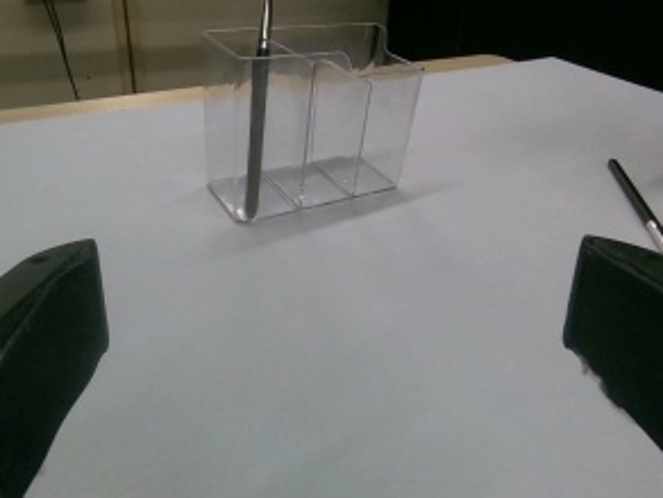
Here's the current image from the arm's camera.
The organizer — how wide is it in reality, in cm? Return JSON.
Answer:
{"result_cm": 13.1}
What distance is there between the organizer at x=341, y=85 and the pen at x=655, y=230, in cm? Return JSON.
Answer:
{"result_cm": 23.1}
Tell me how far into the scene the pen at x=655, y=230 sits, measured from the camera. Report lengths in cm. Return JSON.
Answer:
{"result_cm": 32.1}
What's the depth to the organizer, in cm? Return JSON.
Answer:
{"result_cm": 27.9}
